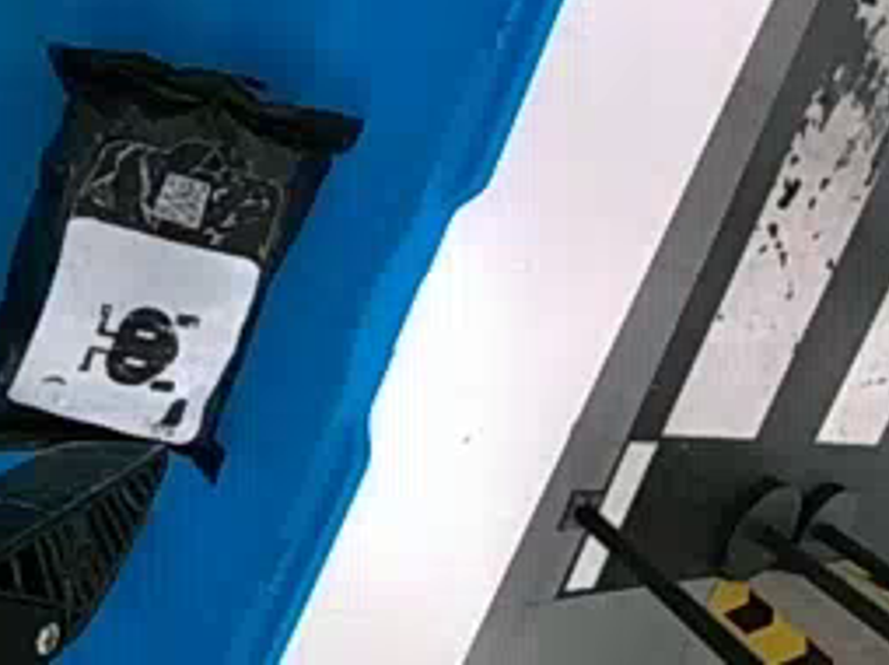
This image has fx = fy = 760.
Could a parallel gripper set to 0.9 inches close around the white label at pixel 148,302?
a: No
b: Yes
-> a: No
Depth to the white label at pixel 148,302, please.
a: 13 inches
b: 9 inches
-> b: 9 inches
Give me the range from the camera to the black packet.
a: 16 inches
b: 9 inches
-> b: 9 inches
